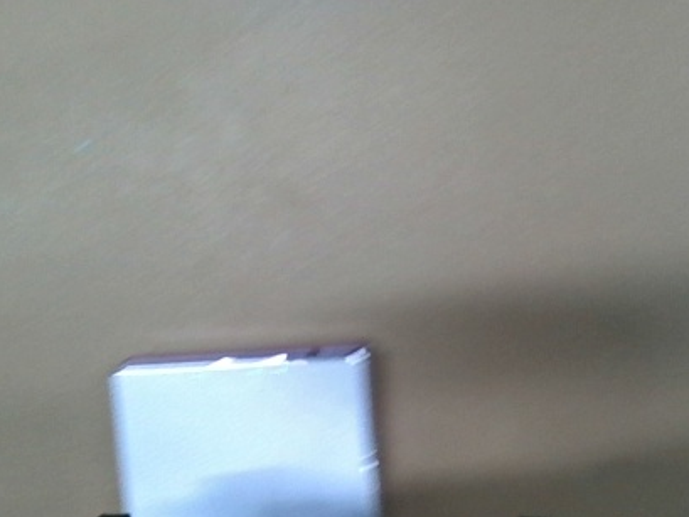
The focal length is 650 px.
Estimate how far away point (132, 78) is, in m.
0.199
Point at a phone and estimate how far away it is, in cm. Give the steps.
Location: (248, 453)
Edges: (123, 501), (379, 486)
Span in pixels = sqrt((379 - 123)^2 + (501 - 486)^2) = 256 px
Physical span: about 7.6 cm
Distance = focal length * physical span / span in pixels = 650 * 7.6 / 256 = 19.3 cm
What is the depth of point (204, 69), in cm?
19.6
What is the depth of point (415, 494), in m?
0.203
